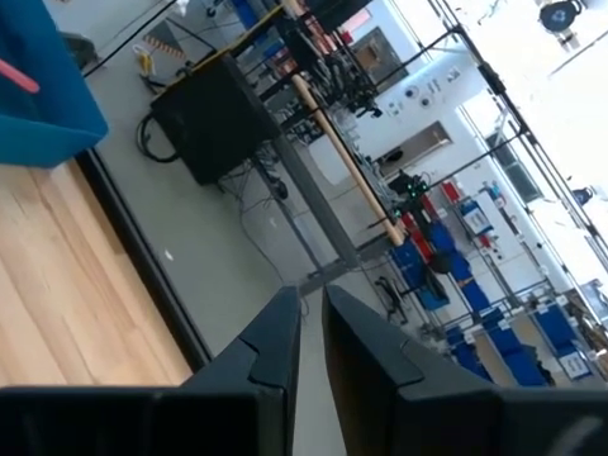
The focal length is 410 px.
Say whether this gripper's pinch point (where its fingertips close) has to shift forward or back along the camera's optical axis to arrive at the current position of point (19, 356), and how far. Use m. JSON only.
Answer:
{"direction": "forward", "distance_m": 0.165}

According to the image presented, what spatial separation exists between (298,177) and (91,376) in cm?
244.1

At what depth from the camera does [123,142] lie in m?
2.041

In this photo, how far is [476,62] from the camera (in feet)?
11.378

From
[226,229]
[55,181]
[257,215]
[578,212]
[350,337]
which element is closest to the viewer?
[350,337]

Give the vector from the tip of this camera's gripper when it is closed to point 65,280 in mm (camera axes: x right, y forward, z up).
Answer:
(-211, 231, -27)

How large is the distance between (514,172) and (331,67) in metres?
2.064

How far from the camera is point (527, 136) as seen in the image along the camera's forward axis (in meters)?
3.748

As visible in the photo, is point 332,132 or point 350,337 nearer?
point 350,337

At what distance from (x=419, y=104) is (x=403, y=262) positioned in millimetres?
1512

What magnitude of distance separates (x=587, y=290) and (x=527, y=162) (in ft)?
4.247

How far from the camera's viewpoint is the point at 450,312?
412.6cm

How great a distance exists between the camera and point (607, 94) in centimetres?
354.0

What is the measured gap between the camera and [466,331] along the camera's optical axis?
4.116 m

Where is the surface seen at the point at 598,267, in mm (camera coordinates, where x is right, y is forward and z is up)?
(2651, 3852, -360)

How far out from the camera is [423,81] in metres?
3.678

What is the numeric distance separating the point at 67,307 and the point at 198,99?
7.089 feet

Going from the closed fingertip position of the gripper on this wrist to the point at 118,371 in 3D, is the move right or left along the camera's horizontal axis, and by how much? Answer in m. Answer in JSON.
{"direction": "left", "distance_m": 0.163}

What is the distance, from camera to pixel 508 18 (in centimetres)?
367.1

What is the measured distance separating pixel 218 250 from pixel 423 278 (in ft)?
8.200

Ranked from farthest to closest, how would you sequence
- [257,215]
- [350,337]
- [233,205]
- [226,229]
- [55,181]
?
[257,215], [233,205], [226,229], [55,181], [350,337]

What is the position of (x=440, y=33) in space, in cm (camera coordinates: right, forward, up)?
(117.1, 361.3, 168.2)

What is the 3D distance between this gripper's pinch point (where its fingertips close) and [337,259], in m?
2.968

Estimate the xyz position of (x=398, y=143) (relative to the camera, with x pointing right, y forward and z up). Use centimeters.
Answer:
(85.9, 383.0, 77.5)

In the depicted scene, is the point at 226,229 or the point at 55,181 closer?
the point at 55,181

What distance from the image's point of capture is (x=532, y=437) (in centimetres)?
3.6
